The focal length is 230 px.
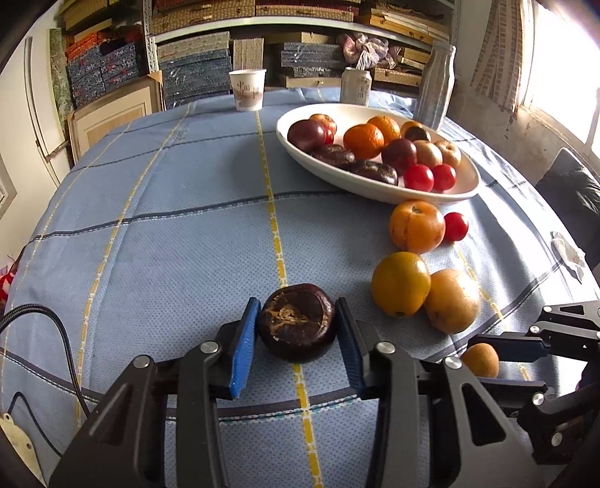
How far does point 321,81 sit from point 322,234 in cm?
129.6

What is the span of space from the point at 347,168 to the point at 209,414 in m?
0.21

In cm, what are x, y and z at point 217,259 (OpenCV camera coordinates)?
(-5.7, 0.9, 16.0)

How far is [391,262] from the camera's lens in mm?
123

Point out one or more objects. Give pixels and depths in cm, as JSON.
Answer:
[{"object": "dark wrinkled fruit", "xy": [296, 323], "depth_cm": 10.4}, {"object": "blue tablecloth", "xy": [180, 233], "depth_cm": 17.5}, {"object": "white bowl", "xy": [375, 186], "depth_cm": 16.4}]

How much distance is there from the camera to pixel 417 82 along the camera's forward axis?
3.310 feet

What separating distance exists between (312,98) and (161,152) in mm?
364

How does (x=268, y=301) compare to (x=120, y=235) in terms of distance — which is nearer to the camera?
(x=268, y=301)

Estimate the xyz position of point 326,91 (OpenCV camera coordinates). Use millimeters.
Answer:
(75, -389, 476)

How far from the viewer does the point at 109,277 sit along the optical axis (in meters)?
0.14

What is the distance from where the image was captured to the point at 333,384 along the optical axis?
0.11 m

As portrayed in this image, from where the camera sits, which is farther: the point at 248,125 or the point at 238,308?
the point at 248,125

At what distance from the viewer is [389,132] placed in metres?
0.25

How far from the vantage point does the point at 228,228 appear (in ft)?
0.59

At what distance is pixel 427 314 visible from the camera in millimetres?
126

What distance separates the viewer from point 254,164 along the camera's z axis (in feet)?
0.80

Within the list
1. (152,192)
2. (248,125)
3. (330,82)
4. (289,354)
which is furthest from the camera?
(330,82)

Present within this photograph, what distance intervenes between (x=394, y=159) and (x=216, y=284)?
20.4 centimetres
